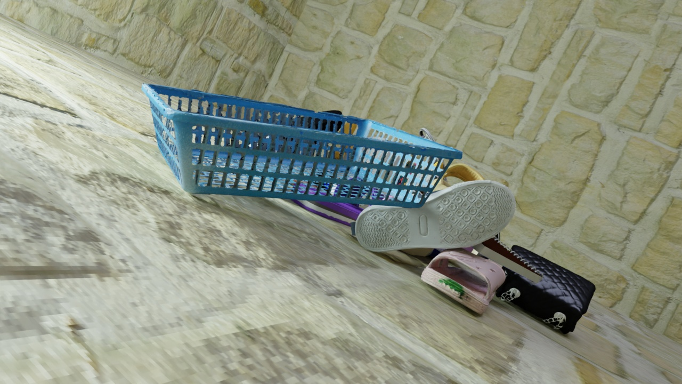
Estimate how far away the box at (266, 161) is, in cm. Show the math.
Edges: (226, 143), (294, 143)
Physical size ≈ 12.0 cm
Apparent size = 294 - 226 = 68 px
Focal length ≈ 490 px
Depth = focal length · physical size / apparent size = 490 · 12.0 / 68 = 86.5 cm
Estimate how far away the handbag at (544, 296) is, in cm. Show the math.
Edges: (503, 268), (587, 310)
Physical size ≈ 16.4 cm
Apparent size = √((587 - 503)² + (310 - 268)²) = 94 px
Depth = focal length · physical size / apparent size = 490 · 16.4 / 94 = 85.5 cm
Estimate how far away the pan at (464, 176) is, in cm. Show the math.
Edges: (423, 128), (433, 254)
Physical size ≈ 31.0 cm
Apparent size = √((433 - 423)² + (254 - 128)²) = 126 px
Depth = focal length · physical size / apparent size = 490 · 31.0 / 126 = 120.6 cm
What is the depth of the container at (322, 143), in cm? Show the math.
Edges: (150, 109), (462, 157)
Physical size ≈ 41.2 cm
Apparent size = √((462 - 150)² + (157 - 109)²) = 316 px
Depth = focal length · physical size / apparent size = 490 · 41.2 / 316 = 63.9 cm
